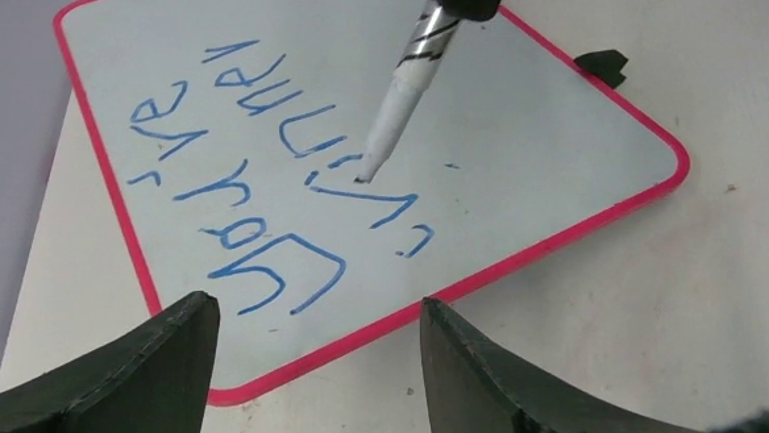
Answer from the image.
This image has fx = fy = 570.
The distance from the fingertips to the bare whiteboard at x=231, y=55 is 26.6 cm.
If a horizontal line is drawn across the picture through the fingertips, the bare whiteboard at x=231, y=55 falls above it.
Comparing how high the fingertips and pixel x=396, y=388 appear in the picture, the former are higher.
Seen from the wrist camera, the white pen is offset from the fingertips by 2.9 cm to the right.
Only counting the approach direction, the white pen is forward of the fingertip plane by 4.7 cm.
